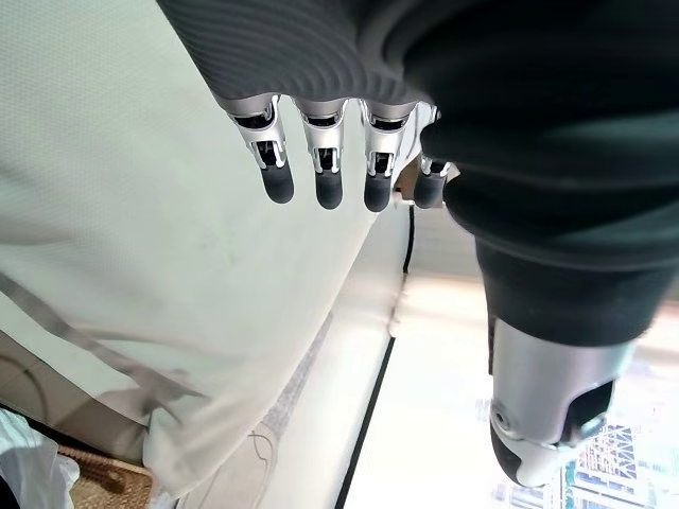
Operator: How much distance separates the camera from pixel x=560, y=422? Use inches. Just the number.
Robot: 2.7
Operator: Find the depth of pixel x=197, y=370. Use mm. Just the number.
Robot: 440
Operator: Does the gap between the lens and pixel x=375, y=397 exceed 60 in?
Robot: Yes.
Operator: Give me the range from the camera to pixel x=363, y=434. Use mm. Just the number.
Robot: 2158
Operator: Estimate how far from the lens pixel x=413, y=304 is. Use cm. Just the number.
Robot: 250.2
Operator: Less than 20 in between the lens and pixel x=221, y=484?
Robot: No.
